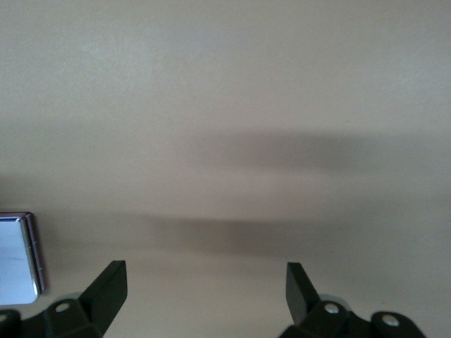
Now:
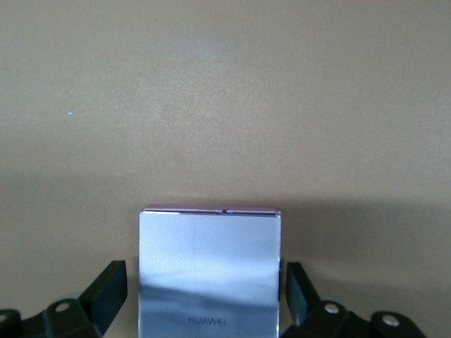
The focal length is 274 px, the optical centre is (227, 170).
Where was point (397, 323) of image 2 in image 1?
on the gripper
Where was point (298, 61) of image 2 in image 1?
[23, 123]
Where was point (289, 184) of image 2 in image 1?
[34, 200]
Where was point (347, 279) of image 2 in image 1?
[78, 251]
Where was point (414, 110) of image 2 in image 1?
[98, 153]
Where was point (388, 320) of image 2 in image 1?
on the gripper
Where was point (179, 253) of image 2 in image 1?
out of view
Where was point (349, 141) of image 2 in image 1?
[63, 173]
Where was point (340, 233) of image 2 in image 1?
[69, 227]
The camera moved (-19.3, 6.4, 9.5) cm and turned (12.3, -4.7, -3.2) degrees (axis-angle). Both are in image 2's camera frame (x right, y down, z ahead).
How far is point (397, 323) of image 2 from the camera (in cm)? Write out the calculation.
Match in image 1: it moves with the camera, so can't triangulate
Depth ≈ 9.3 cm
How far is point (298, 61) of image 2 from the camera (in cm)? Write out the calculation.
Match in image 1: (23, 123)
Lens distortion: small
Without the rotation = (23, 123) rotated by (-12.3, 4.7, 3.2) degrees = (60, 173)
Disparity in x = 60 − 298 = -238 px
Pixels from centre = 60 − 227 = -167 px
Depth = (focal length × move right − pixels from centre × move ahead) ÷ disparity = (274 × (-19.3) − (-167) × 9.5) ÷ (-238) = (-5288.2 − (-1586.5)) ÷ (-238) = -3701.7 ÷ (-238) = 15.6 cm
